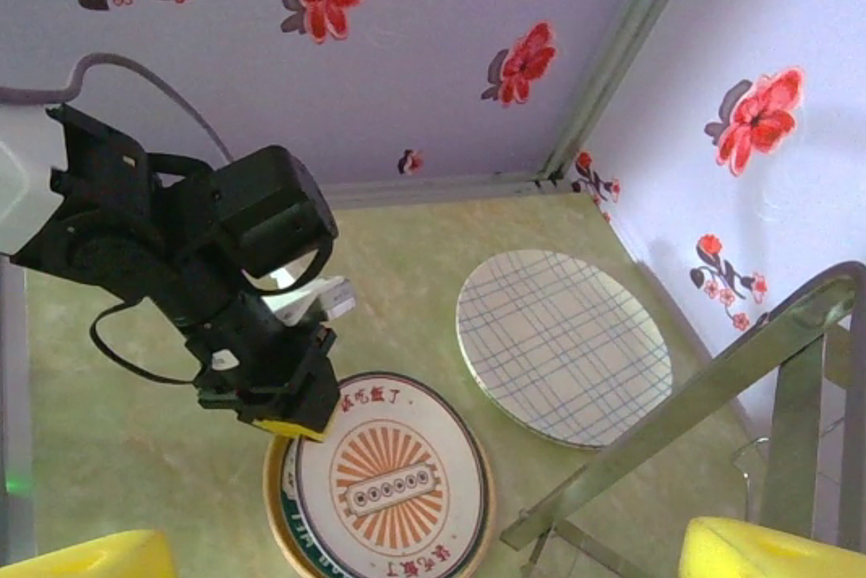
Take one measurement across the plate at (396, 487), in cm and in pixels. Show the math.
Physical size ≈ 16.8 cm
Edge pixels: (325, 554), (460, 420)
Size in the image = sqrt((460 - 325)^2 + (554 - 420)^2) = 190 px
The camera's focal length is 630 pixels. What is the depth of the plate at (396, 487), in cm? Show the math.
Distance from the camera = focal length * physical size / size in the image = 630 * 16.8 / 190 = 55.7 cm
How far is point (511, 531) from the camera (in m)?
0.547
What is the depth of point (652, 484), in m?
0.637
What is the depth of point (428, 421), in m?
0.577
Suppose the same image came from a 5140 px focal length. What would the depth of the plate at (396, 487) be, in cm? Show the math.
Distance from the camera = focal length * physical size / size in the image = 5140 * 16.8 / 190 = 454.5 cm
